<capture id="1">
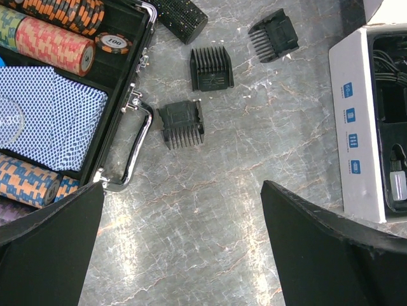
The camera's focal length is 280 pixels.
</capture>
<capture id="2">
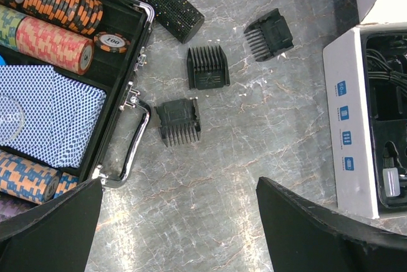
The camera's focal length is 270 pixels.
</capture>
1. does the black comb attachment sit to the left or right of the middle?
Right.
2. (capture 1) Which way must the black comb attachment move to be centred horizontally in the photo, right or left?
Left.
